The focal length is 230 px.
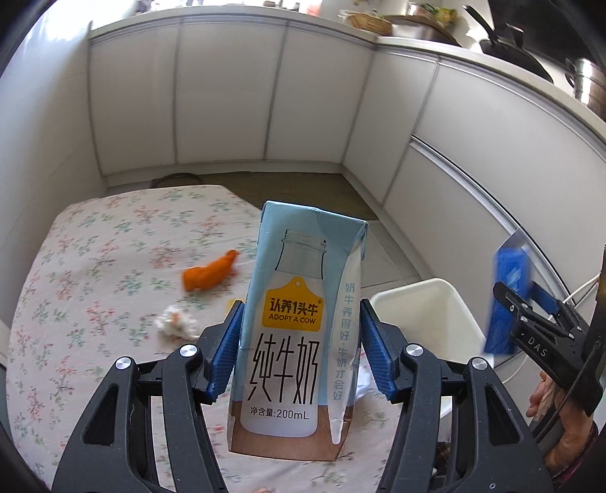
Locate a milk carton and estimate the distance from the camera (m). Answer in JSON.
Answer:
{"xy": [299, 326], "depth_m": 0.093}

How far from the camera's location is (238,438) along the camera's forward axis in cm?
6.7

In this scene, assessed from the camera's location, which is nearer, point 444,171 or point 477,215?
point 477,215

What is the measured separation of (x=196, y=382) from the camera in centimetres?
6.1

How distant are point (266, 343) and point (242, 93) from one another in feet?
3.11

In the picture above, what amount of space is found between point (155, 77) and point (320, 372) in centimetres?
100.4

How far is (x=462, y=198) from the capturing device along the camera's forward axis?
540mm

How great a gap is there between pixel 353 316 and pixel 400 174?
2.642 feet

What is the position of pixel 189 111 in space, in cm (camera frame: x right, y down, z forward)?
(-44.4, -53.5, 72.6)

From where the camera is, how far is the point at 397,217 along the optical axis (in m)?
0.82

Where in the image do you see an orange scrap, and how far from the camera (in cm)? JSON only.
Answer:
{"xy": [210, 275], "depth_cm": 30.0}

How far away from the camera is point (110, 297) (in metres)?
0.25

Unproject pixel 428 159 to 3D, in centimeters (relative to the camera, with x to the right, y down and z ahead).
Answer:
(40.3, -28.5, 63.7)

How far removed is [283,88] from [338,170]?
532 millimetres

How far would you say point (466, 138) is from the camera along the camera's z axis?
0.49m

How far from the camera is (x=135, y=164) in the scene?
78.4 centimetres

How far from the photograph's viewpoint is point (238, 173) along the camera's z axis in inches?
40.33

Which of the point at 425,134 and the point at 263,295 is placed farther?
the point at 425,134

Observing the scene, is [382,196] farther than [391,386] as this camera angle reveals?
Yes
